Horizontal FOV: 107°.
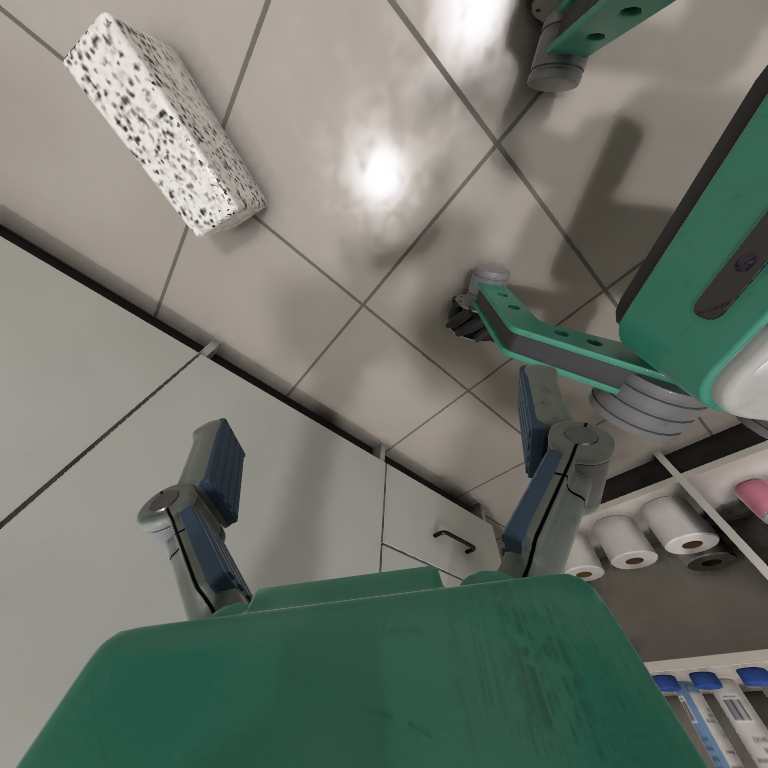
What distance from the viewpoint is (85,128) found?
0.43 m

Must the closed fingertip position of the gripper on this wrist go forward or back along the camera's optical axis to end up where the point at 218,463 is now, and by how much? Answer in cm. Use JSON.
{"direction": "back", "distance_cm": 2.6}

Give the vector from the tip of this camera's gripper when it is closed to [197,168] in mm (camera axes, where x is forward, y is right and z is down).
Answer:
(237, -236, -292)

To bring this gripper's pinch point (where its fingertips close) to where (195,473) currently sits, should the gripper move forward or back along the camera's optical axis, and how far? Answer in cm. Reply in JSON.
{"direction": "back", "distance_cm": 3.4}

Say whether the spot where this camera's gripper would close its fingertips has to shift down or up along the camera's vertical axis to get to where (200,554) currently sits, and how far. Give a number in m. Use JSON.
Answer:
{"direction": "down", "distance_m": 0.027}

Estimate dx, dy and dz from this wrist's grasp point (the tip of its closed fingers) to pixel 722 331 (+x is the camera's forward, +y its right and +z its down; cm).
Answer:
(6.4, 23.5, -4.9)

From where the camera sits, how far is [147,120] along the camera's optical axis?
0.34 metres

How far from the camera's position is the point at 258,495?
18.72 inches

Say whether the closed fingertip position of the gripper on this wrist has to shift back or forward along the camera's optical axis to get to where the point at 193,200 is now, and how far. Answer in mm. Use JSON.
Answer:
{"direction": "forward", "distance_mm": 258}

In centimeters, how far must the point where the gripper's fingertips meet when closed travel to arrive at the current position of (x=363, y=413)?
63.5

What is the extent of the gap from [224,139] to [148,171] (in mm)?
120

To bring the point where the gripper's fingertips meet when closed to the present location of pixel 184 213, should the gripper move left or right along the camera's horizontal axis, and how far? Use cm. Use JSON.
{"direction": "left", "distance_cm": 27.6}

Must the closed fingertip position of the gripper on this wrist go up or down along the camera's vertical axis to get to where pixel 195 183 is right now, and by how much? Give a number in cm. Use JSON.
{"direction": "up", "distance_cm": 28.0}

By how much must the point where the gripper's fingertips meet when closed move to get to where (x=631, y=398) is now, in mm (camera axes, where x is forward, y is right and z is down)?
(161, 259, 2)

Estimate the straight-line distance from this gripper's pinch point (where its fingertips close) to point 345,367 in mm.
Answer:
554

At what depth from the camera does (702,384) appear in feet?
0.66

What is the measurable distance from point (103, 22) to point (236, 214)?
19.2cm

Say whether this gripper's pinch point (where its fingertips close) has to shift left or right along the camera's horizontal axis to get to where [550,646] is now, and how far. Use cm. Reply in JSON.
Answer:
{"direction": "right", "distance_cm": 2.3}

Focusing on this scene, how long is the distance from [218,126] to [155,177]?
0.13 metres

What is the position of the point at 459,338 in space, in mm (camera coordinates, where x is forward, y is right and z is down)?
(610, 164, -99)
